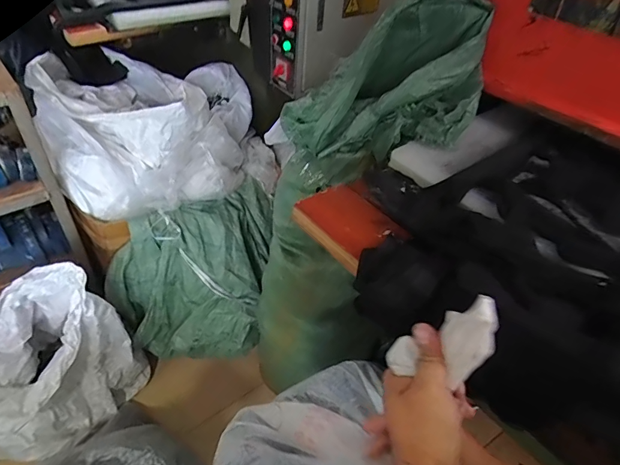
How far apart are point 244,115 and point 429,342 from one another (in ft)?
4.39

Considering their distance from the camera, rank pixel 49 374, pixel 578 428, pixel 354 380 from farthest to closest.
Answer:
pixel 49 374 > pixel 354 380 > pixel 578 428

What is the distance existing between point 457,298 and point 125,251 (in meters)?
1.07

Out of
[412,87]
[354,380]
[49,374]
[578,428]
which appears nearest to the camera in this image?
[578,428]

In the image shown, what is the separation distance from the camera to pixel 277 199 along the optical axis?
1074 mm

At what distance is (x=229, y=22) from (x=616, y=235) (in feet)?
4.17

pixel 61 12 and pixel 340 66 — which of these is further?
pixel 61 12

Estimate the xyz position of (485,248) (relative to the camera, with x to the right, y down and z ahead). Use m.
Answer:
(0.257, 0.023, 0.609)

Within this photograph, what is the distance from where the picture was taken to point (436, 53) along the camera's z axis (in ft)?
3.02

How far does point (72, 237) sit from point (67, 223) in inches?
2.12

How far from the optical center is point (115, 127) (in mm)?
1221

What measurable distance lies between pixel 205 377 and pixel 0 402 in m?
0.65

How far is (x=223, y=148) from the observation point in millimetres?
1346

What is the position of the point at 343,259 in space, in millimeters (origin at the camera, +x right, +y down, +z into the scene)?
(53, 43, 651)

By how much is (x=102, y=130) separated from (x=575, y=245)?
122.8 centimetres

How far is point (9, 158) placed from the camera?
111.7 centimetres

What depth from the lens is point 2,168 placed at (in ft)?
3.63

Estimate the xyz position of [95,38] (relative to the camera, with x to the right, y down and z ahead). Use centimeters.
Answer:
(-64.1, -58.1, 124.3)

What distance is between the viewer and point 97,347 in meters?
1.21

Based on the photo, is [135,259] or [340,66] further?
[135,259]

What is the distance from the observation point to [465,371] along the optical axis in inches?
12.46

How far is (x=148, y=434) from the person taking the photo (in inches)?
47.67

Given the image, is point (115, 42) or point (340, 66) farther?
point (115, 42)
